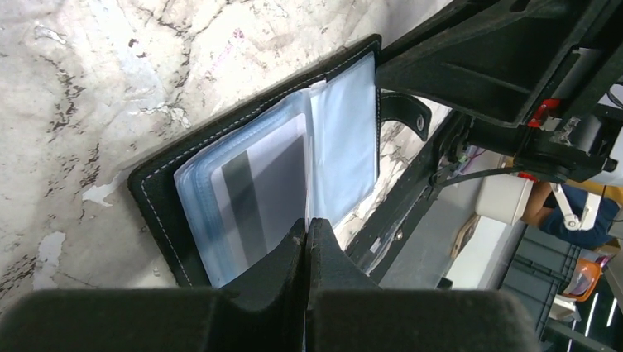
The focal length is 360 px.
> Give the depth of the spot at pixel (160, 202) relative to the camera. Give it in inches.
~4.7 in
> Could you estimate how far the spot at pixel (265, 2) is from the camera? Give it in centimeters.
~13.5 cm
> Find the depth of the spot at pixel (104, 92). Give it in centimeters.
~10.2 cm
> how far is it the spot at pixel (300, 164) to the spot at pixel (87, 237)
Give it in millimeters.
~91 mm
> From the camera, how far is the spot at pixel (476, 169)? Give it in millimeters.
~591 mm
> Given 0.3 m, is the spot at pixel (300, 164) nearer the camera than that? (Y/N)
Y
